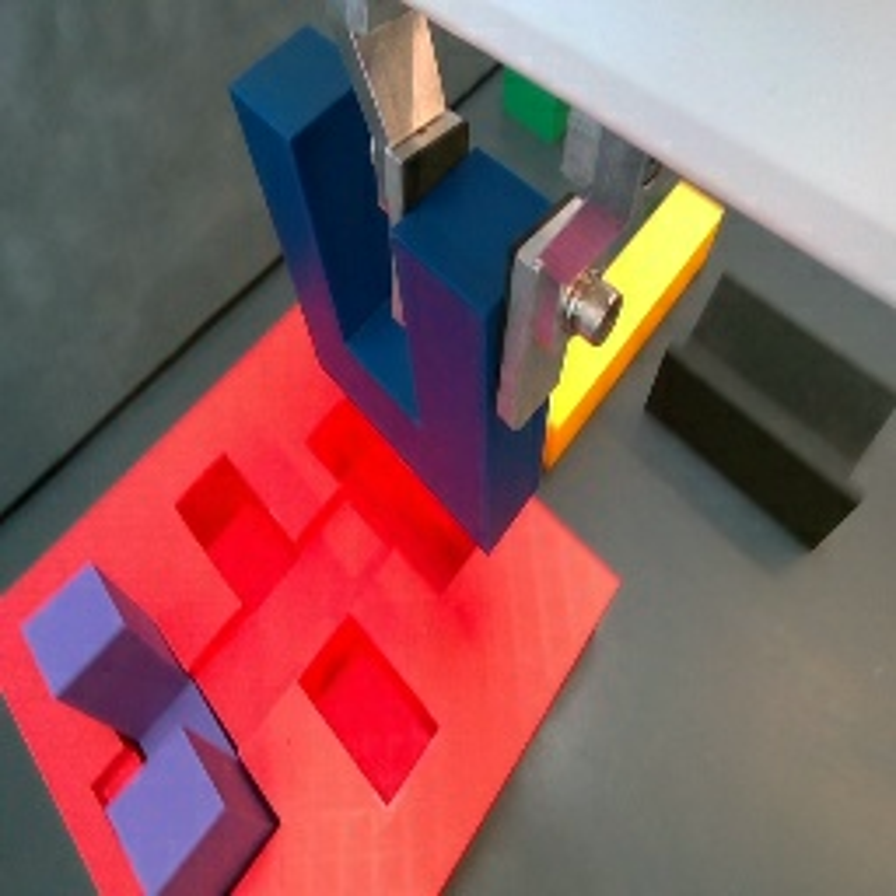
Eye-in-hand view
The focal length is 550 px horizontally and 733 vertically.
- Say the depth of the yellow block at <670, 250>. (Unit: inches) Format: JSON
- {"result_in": 15.1}
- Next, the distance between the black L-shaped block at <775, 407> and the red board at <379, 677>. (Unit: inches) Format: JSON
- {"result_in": 11.5}
